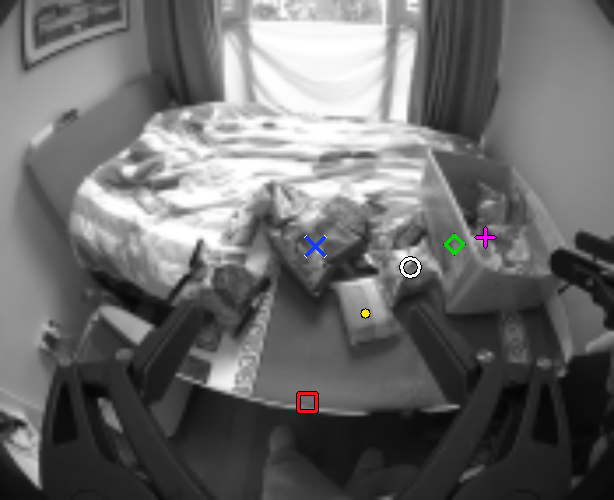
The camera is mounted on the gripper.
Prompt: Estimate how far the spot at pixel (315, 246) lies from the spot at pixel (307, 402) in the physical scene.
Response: Approx. 22.6 cm.

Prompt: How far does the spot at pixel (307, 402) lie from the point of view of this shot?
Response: Approx. 27.5 cm.

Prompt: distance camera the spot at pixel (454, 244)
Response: Approx. 32.0 cm.

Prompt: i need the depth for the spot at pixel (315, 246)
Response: Approx. 37.3 cm.

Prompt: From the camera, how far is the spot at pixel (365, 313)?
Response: Approx. 32.4 cm.

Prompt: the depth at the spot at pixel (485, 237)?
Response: Approx. 32.3 cm.

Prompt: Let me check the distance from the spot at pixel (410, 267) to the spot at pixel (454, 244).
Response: Approx. 7.9 cm.

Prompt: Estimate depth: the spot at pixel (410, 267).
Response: Approx. 33.6 cm.

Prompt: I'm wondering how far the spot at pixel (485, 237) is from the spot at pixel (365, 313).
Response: Approx. 23.4 cm.

